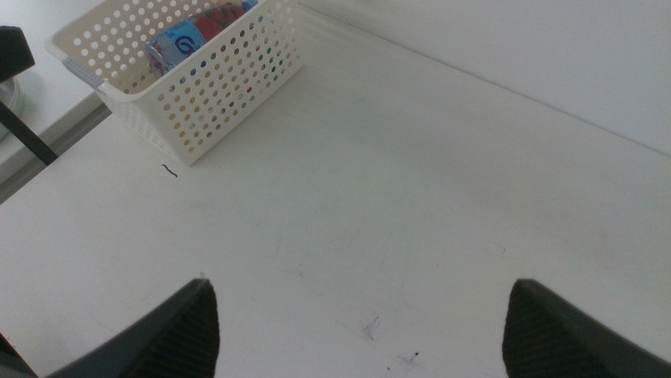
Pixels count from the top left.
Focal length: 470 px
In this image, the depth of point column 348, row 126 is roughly 63.0 cm.
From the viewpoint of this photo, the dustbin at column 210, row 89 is 56.9 cm away.
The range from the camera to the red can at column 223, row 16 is 62.2 cm.
